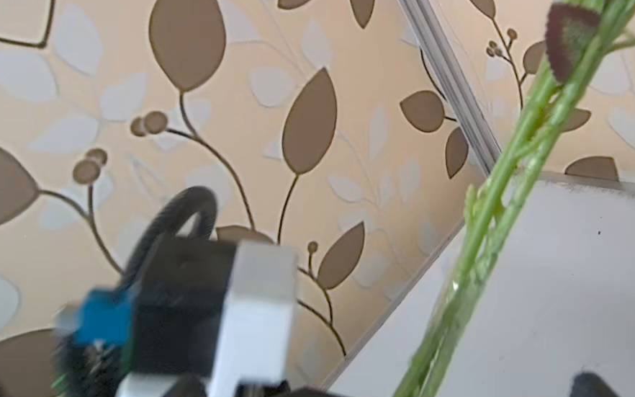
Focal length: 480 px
[request] Can you tell me which is farther away, point (x=392, y=140) or point (x=222, y=106)?
[reply] That's point (x=392, y=140).
[request] What distance separates point (x=201, y=3) from the camera? No need to be exact.
[reply] Its depth is about 67 cm.
[request] If I'm looking through this camera, how far away is point (x=489, y=43)? No need to be exact.
[reply] Depth: 72 cm.
[request] Estimate the true distance between point (x=392, y=140) and point (x=201, y=3). No need to be exact.
[reply] roughly 37 cm
[request] Check: point (x=609, y=157) nearer than 31 cm to camera? Write 1 for yes and 0 for no.
[reply] 0
[request] What is the distance between the camera and point (x=602, y=232)? No need to be exact.
[reply] It's roughly 62 cm from the lens.
